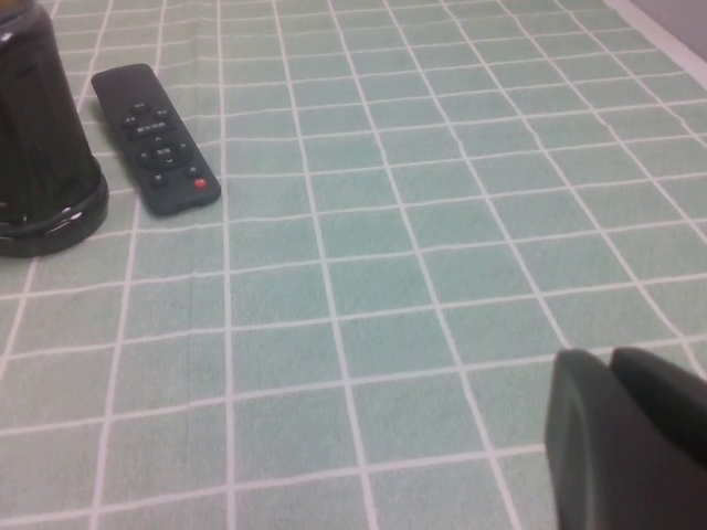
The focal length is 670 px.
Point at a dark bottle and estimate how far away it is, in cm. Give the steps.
Location: (52, 182)
Edge pixels: (54, 33), (54, 251)
Apparent size = 251 - 33 = 218 px
Physical size: about 10.7 cm
Distance = focal length * physical size / apparent size = 670 * 10.7 / 218 = 32.9 cm
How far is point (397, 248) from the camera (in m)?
0.356
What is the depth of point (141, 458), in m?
0.262
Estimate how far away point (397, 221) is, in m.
0.374
